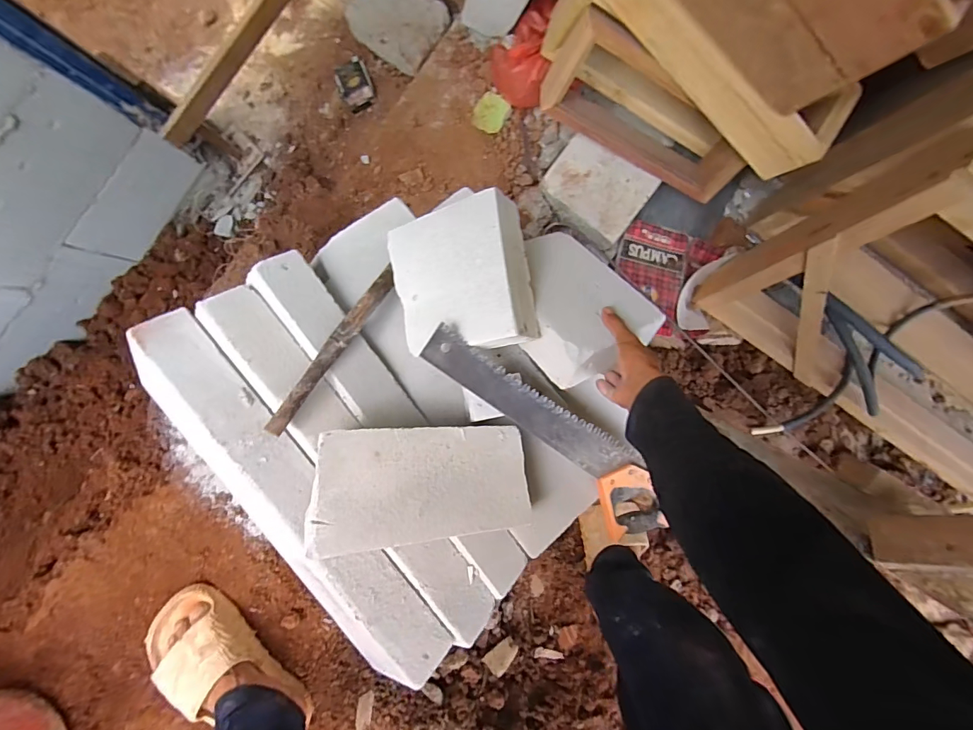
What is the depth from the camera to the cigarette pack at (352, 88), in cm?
103.9
